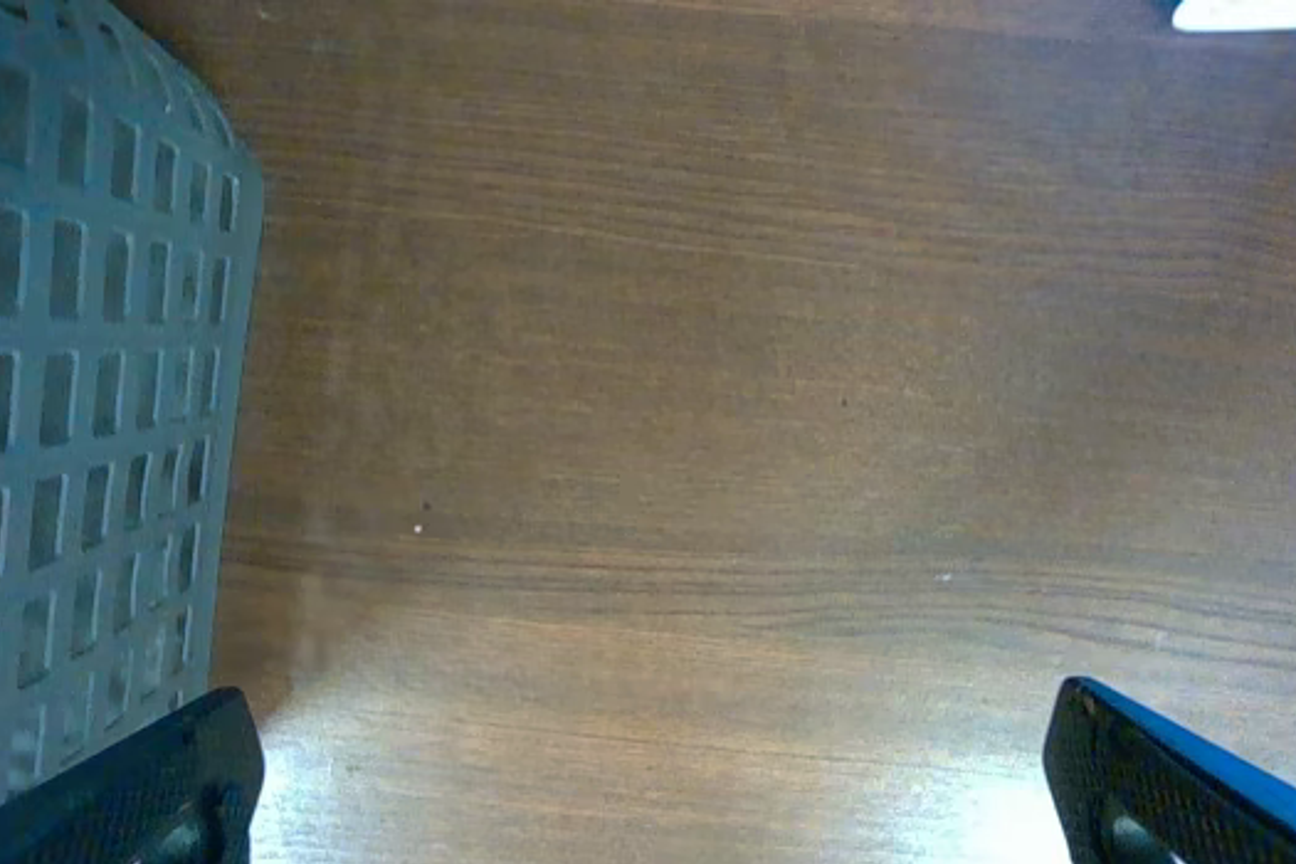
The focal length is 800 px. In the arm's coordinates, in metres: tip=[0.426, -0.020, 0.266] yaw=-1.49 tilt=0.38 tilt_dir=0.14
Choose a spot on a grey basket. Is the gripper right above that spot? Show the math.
Grey basket: pixel (67, 181)
Spot straight below the gripper: (673, 472)
Error right in the image ≈ -0.170 m
Error up in the image ≈ 0.096 m
Image right, in the arm's axes = (cos(yaw), sin(yaw)) = (cos(-1.49), sin(-1.49)) = (0.081, -0.997)
Image up, in the arm's axes = (-sin(yaw), cos(yaw)) = (0.997, 0.081)
Move = error right * image right + error up * image up = -0.170 * (0.081, -0.997) + 0.096 * (0.997, 0.081) = (0.082, 0.177) m
New position = tip + move = (0.426, -0.020) + (0.082, 0.177) = (0.508, 0.157) m
Length of the move = sqrt(0.082^2 + 0.177^2) = 0.195 m
Lined up (within 0.02 m)? 0.195 >= 0.02, so no
